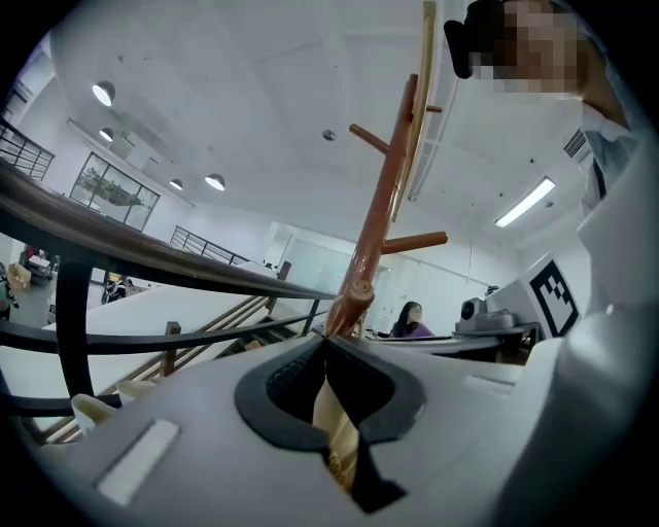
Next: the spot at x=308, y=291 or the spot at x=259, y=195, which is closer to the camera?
The spot at x=308, y=291.
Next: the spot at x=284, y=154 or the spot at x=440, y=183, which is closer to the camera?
The spot at x=440, y=183.
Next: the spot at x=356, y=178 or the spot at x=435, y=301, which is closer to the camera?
The spot at x=435, y=301.
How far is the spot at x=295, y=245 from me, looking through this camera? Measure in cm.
456cm.
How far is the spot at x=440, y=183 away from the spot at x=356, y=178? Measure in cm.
174cm.
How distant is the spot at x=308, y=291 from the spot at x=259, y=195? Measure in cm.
381cm.
